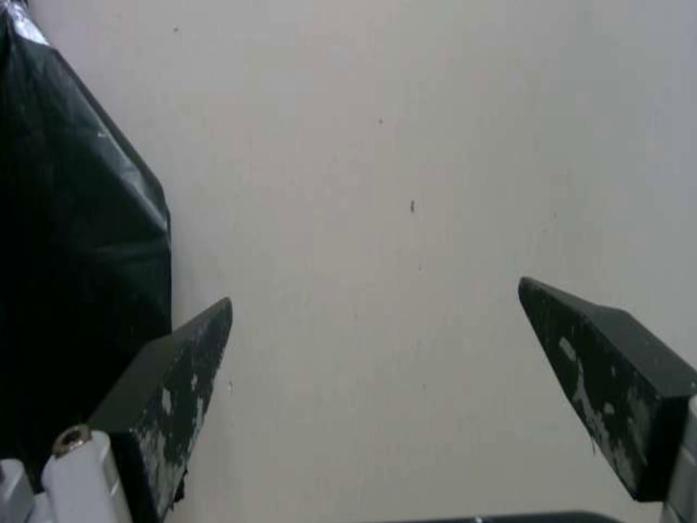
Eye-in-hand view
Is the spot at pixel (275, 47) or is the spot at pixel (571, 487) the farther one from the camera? The spot at pixel (571, 487).
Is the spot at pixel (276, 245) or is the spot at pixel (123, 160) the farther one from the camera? The spot at pixel (276, 245).
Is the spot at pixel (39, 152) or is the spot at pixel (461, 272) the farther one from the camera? The spot at pixel (461, 272).
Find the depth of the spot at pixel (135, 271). 33.3 centimetres.
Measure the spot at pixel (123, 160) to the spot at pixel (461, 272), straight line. 38.5 centimetres.
